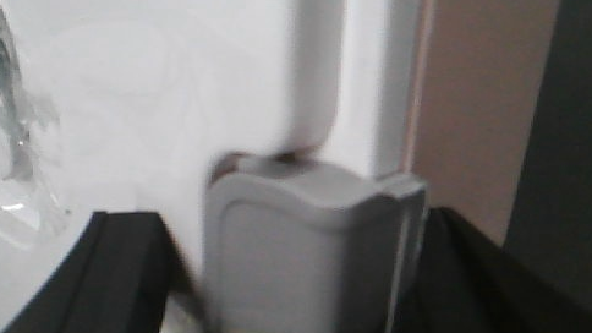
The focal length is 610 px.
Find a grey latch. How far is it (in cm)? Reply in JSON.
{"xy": [312, 244], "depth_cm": 8.0}
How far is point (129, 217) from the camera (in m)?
0.10
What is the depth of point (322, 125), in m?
0.09
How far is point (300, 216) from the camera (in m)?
0.08
